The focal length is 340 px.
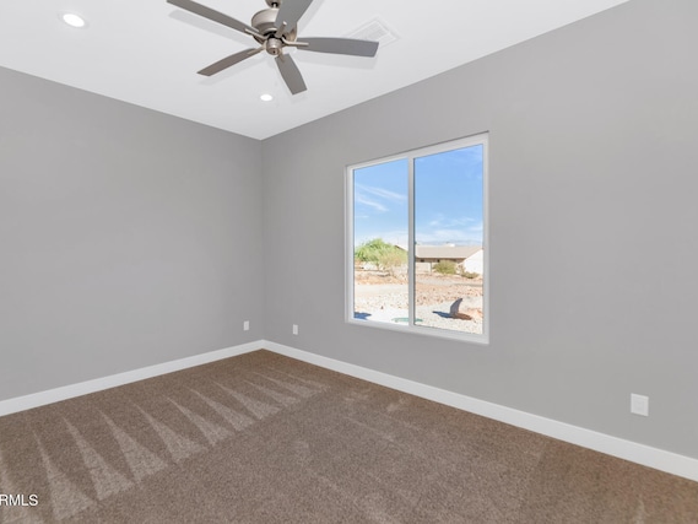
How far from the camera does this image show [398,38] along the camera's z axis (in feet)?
7.95

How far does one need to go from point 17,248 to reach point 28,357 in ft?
3.05

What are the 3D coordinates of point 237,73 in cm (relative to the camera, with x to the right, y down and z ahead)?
(-95, -160, 282)

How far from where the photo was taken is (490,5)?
6.95 ft

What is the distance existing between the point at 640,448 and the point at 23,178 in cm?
494

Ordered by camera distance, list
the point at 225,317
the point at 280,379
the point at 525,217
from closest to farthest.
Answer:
the point at 525,217, the point at 280,379, the point at 225,317

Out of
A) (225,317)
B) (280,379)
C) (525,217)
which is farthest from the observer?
(225,317)

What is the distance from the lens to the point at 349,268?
12.2ft

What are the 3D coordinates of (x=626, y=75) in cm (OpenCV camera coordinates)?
(173, -116, 214)

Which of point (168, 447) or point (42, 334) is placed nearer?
point (168, 447)

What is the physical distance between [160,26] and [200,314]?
2.83 metres

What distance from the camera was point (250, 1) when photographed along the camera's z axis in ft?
6.64

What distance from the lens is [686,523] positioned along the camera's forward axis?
1.65 m

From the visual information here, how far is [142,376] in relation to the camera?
3.44 m

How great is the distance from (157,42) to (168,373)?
3.11m

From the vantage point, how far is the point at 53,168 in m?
2.91

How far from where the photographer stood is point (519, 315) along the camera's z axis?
8.36 feet

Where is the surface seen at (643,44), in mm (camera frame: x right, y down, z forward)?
(1782, -1317, 2087)

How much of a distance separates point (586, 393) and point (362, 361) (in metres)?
1.90

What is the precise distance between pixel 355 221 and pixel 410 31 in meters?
1.83

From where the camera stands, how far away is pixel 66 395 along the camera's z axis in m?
2.95

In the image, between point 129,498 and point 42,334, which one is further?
point 42,334

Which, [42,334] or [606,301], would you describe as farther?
[42,334]
